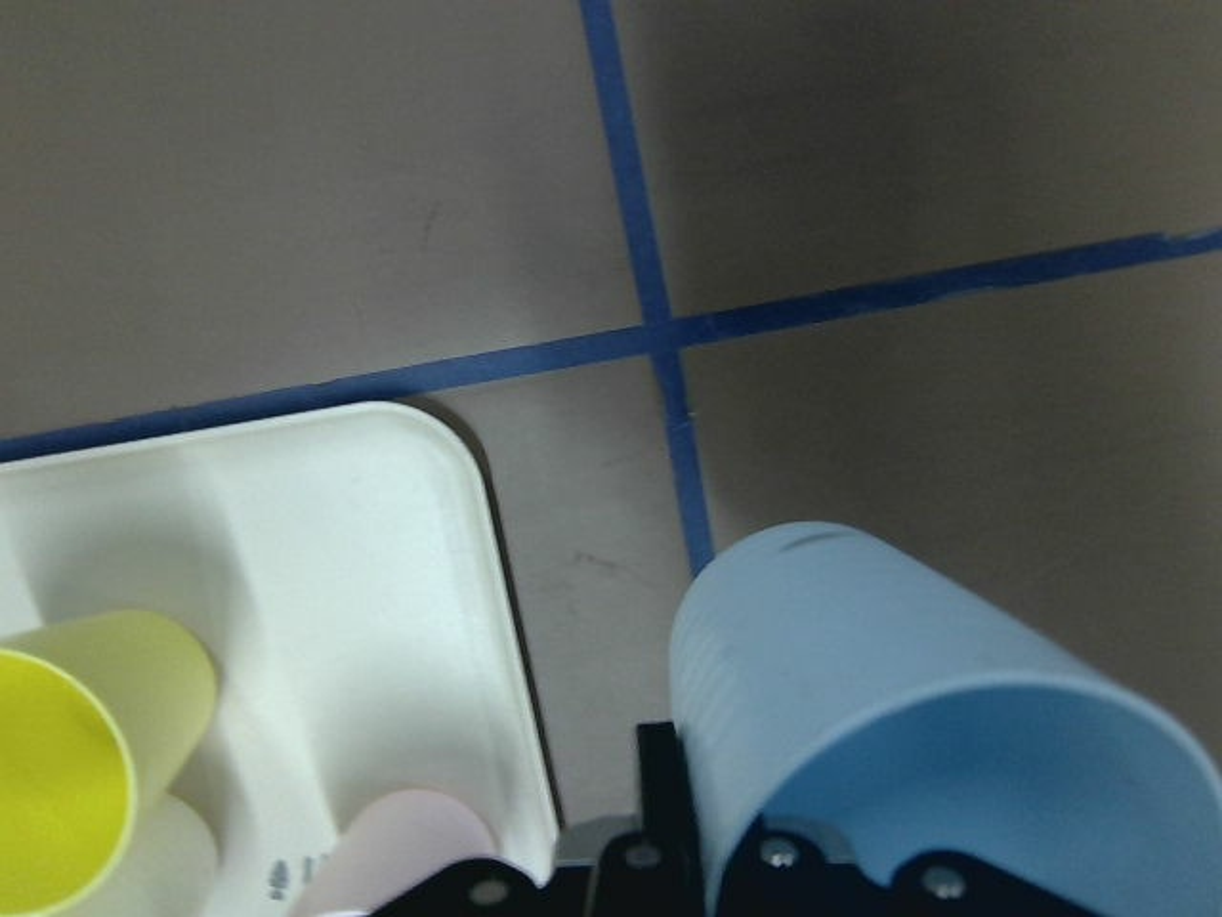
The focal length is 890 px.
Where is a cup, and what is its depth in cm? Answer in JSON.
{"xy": [854, 696], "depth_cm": 12.5}
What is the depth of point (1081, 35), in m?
0.290
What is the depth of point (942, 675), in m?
0.127
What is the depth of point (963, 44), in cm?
29.1
